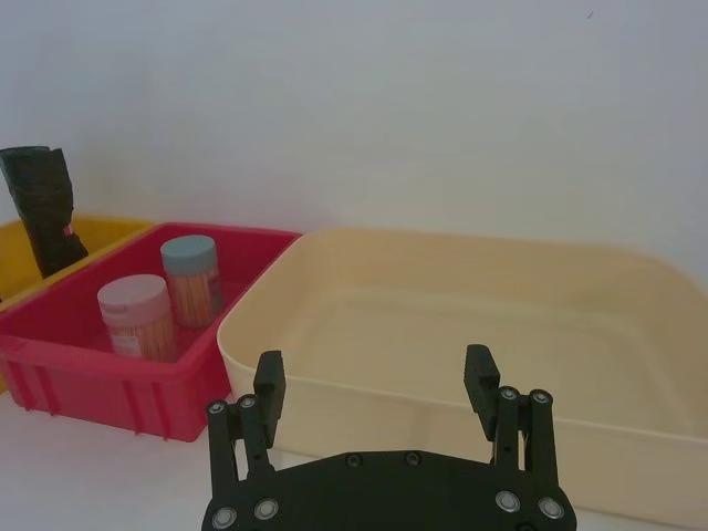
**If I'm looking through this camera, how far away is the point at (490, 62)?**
about 0.387 m

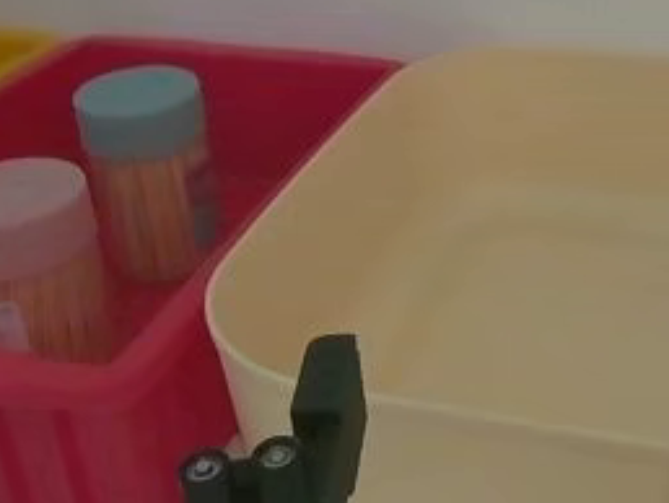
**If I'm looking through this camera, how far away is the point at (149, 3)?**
about 0.531 m

